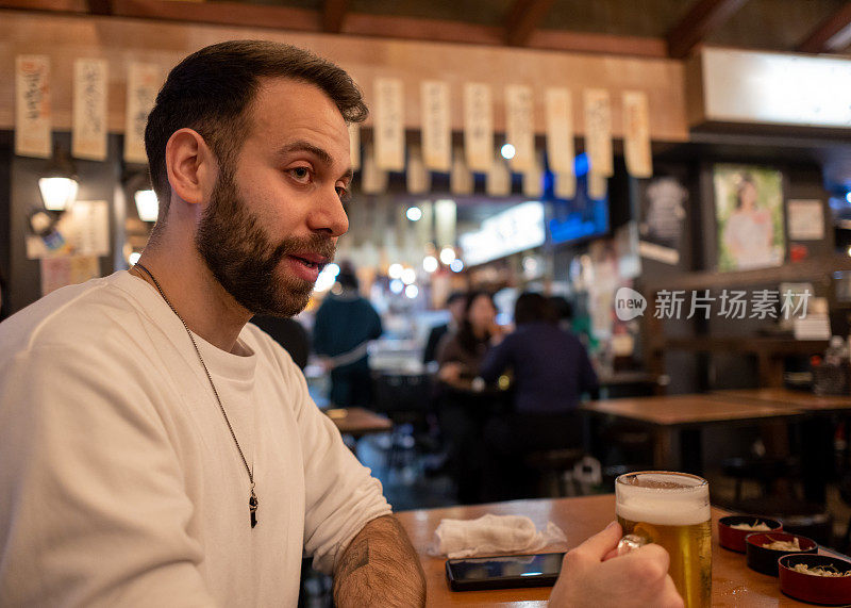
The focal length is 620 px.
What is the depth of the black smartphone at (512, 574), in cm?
105.6
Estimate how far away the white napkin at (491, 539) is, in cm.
121.6
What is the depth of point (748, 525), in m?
1.164
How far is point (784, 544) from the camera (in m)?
1.055
